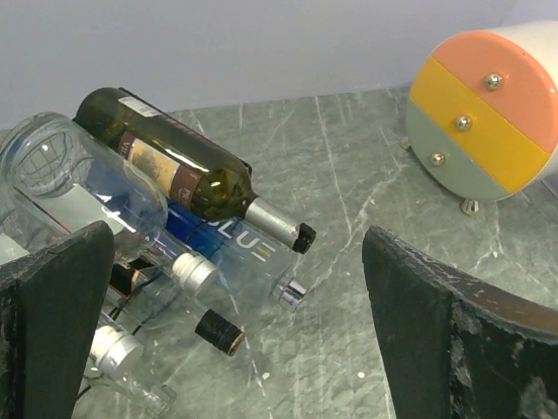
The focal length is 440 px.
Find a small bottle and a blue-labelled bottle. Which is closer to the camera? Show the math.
Small bottle: pixel (197, 171), depth ≈ 43.9 cm
Blue-labelled bottle: pixel (251, 257), depth ≈ 49.0 cm
Depths: 43.9 < 49.0
Closer to the camera: small bottle
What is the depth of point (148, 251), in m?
0.404
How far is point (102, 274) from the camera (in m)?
0.136
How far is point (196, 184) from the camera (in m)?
0.435
